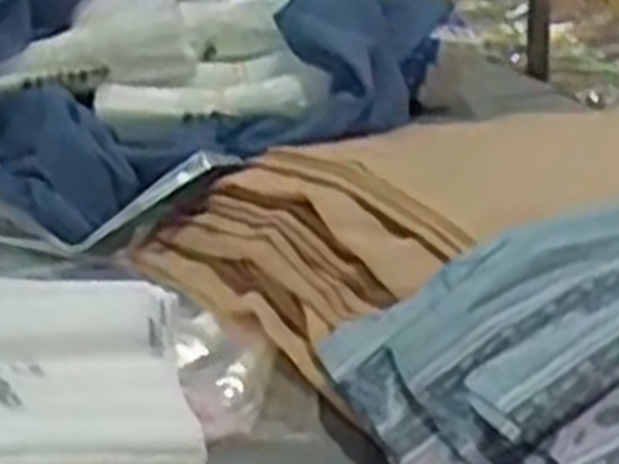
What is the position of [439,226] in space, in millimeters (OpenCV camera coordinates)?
(88, -3, 859)

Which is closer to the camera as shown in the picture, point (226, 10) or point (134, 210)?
point (134, 210)

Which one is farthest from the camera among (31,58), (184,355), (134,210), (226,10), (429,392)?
(226,10)

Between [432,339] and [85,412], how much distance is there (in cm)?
20.3

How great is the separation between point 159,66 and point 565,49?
77.7 centimetres

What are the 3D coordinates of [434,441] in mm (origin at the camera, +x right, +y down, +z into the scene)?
(69, 116, 703)

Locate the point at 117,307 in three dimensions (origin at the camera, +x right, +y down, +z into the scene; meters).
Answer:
(-0.124, 0.049, 0.810)

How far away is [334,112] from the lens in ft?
3.384

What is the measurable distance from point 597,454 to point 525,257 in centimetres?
14.5

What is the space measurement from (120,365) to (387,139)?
345 mm

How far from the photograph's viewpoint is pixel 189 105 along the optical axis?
41.71 inches

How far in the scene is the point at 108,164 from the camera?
0.948 m

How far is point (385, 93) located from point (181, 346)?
1.058 feet

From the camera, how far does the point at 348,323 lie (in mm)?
790

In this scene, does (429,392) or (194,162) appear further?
(194,162)

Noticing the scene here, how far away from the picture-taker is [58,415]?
71.2 centimetres

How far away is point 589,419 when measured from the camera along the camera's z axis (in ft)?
2.217

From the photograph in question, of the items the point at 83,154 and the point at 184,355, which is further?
the point at 83,154

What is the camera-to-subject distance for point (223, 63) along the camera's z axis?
115.8 centimetres

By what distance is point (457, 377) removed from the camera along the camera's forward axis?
713mm

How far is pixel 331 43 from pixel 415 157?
22.2cm

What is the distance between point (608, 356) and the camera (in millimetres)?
695

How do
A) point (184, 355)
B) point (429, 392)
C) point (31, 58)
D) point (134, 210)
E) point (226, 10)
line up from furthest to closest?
point (226, 10), point (31, 58), point (134, 210), point (184, 355), point (429, 392)
